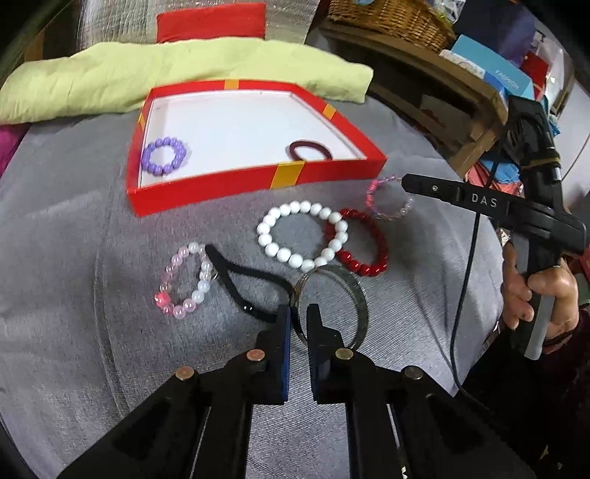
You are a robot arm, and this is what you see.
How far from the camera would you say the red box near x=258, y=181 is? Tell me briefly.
0.185 m or so.

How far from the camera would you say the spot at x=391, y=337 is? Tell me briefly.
0.152 m or so.

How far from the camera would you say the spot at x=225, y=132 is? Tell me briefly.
0.233 m or so.

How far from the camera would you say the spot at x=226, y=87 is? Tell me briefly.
0.298 m or so.

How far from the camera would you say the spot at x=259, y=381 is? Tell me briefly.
0.066 m or so.

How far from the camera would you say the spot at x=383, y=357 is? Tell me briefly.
0.143 m or so.

